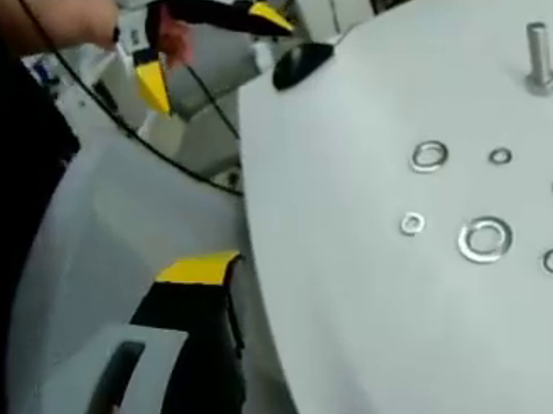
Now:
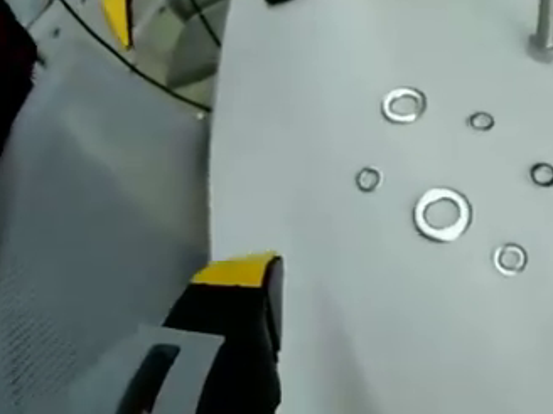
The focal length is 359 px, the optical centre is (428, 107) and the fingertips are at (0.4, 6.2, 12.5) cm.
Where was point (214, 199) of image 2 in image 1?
[262, 270]
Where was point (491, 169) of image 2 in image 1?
[518, 193]
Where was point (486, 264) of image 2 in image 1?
[534, 271]
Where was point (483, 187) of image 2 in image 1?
[514, 209]
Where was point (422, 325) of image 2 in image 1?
[486, 338]
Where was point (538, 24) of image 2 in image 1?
[532, 63]
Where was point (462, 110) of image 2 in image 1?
[482, 150]
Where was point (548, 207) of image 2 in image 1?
out of view
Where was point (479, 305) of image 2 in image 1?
[535, 308]
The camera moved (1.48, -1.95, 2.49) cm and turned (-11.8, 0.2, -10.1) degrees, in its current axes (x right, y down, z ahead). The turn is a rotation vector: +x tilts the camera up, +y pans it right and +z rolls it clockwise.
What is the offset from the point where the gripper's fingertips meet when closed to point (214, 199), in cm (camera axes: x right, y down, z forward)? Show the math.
Match in image 1: (262, 270)
Lens distortion: too large to triangulate
Estimated depth ≈ 23.0 cm
Right of the camera ≈ -16.1 cm
Down from the camera ≈ 7.0 cm
Offset = (right, down, depth) − fingertips = (-16.1, 7.0, 23.0) − (0.4, 6.2, 12.5) = (-16.5, 0.8, 10.5) cm
Between the fingers? no
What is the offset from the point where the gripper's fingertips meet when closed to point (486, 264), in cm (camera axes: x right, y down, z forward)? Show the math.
Match in image 1: (534, 271)
Lens distortion: too large to triangulate
Estimated depth ≈ 18.1 cm
Right of the camera ≈ 3.2 cm
Down from the camera ≈ 8.6 cm
Offset = (right, down, depth) − fingertips = (3.2, 8.6, 18.1) − (0.4, 6.2, 12.5) = (2.8, 2.4, 5.6) cm
Between the fingers? no
